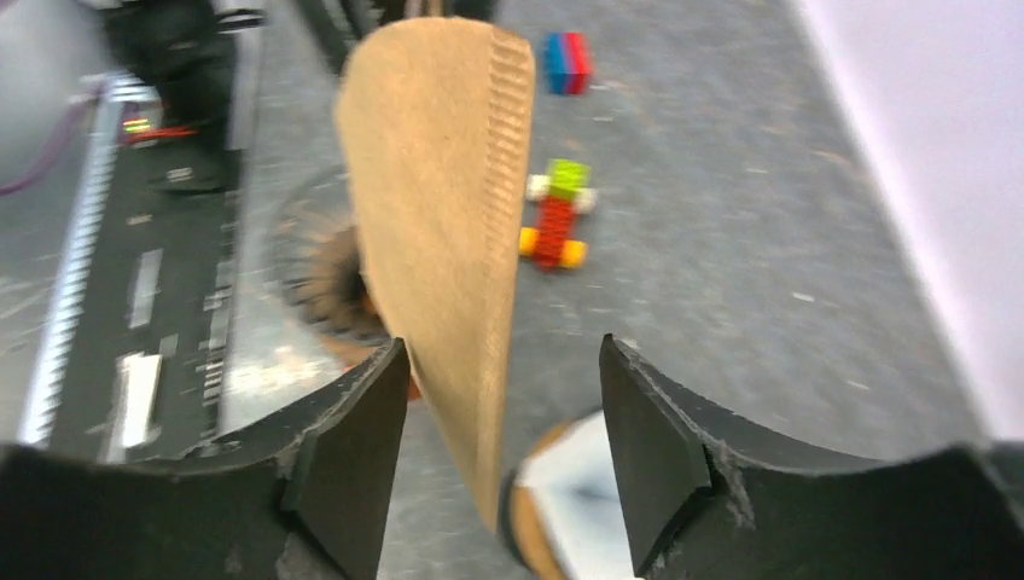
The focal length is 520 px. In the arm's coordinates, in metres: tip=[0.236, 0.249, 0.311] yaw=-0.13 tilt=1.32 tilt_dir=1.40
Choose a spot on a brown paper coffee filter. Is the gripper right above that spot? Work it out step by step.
Brown paper coffee filter: at (453, 299)
Spot straight below the gripper: (446, 467)
Error right in the picture ≈ -0.017 m
Error up in the picture ≈ -0.003 m
Picture right, in the arm's axes = (cos(yaw), sin(yaw)) = (cos(-0.13), sin(-0.13)) = (0.992, -0.130)
Picture up, in the arm's axes = (-sin(yaw), cos(yaw)) = (0.130, 0.992)
Move = error right * picture right + error up * picture up = -0.017 * (0.992, -0.130) + (-0.003) * (0.130, 0.992) = (-0.017, -0.001) m
Goal = tip + move = (0.236, 0.249) + (-0.017, -0.001) = (0.219, 0.248) m
Distance to move = sqrt((-0.017)^2 + (-0.001)^2) = 0.017 m
Lined up (within 0.02 m)? 0.017 < 0.02, so yes
